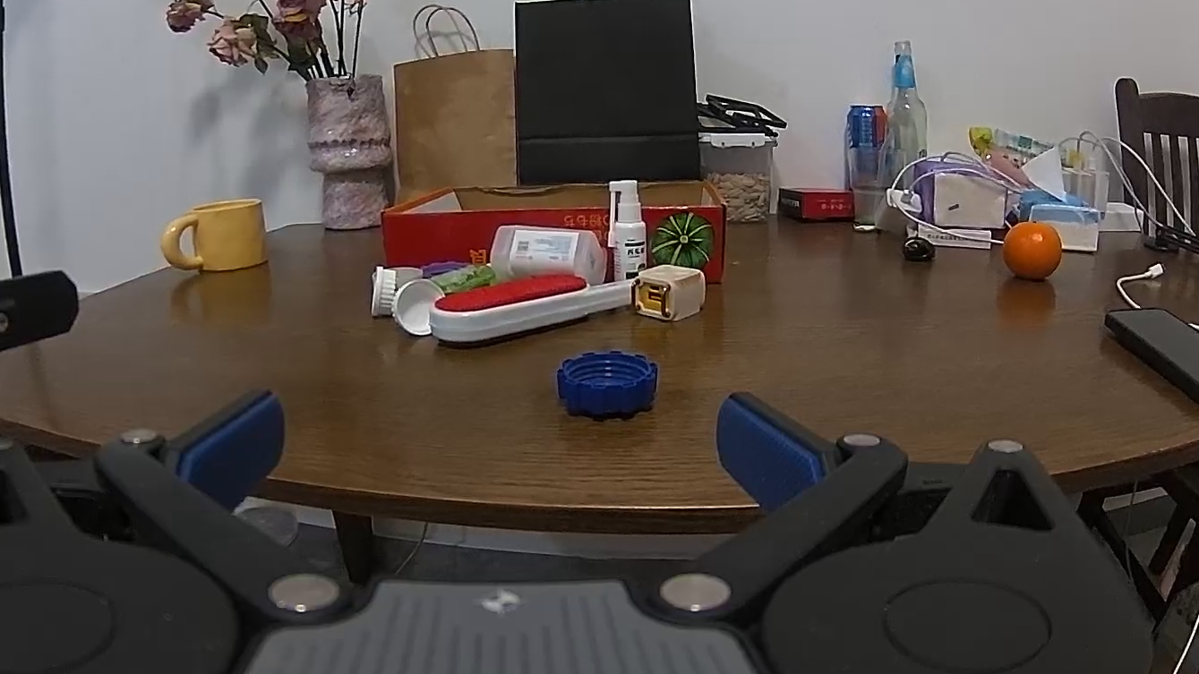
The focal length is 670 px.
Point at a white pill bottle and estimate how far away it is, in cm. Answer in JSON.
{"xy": [547, 254], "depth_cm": 53.7}
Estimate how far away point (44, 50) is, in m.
1.255
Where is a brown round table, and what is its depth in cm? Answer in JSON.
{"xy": [816, 382], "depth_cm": 35.6}
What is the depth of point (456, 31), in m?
1.037
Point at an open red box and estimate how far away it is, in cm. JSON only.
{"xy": [413, 234], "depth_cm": 63.1}
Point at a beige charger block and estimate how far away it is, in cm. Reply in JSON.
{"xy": [672, 293], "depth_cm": 48.3}
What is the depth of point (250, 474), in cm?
10.7
